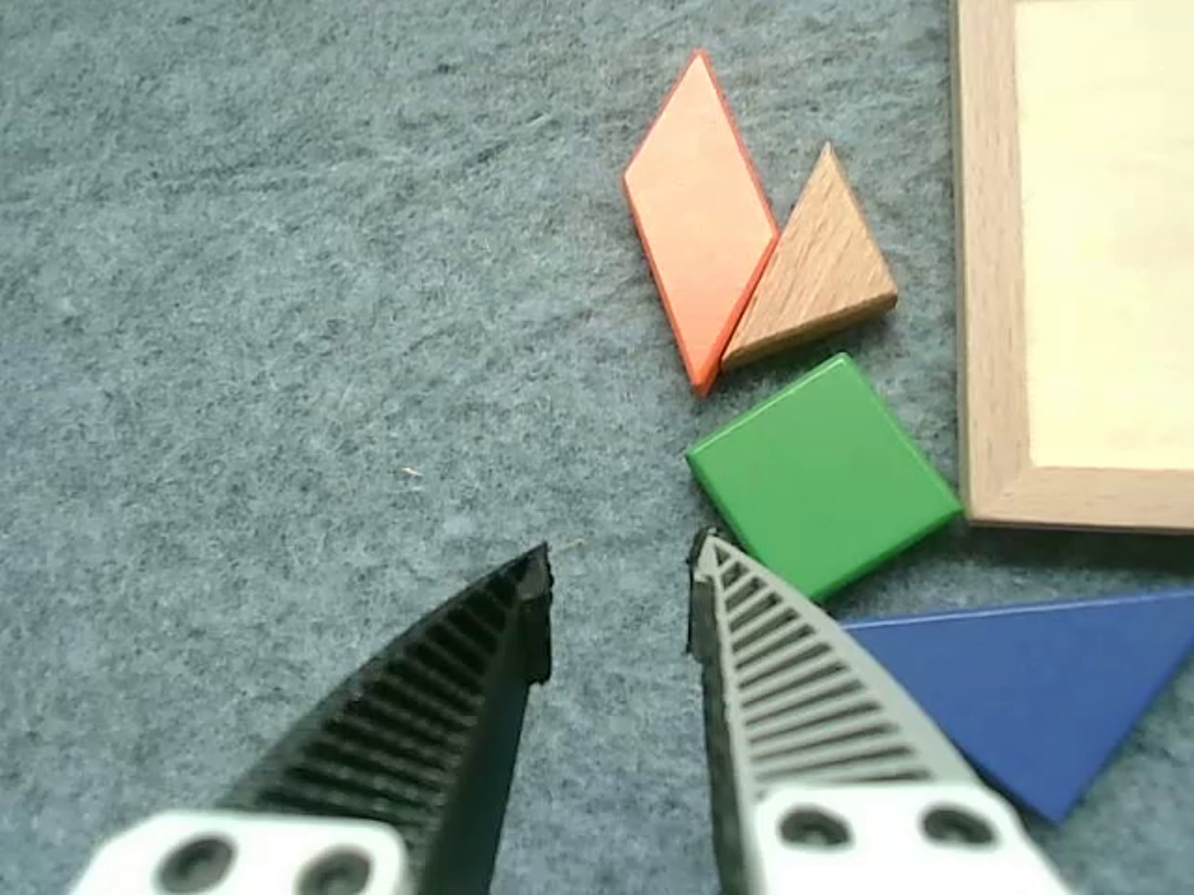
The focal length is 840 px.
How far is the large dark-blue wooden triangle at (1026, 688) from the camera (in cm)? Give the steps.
Real size: about 3.2 cm
Endpoints: (1019, 607), (1039, 817)
Apparent size = sqrt((1039 - 1019)^2 + (817 - 607)^2) = 211 px
Depth = focal length * real size / apparent size = 840 * 3.2 / 211 = 12.7 cm
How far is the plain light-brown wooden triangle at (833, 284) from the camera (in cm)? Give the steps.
Real size: about 2.3 cm
Endpoints: (772, 255), (886, 310)
Apparent size = sqrt((886 - 772)^2 + (310 - 255)^2) = 127 px
Depth = focal length * real size / apparent size = 840 * 2.3 / 127 = 15.2 cm
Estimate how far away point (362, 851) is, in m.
0.072
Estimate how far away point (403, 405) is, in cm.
18.2
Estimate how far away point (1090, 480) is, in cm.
14.0
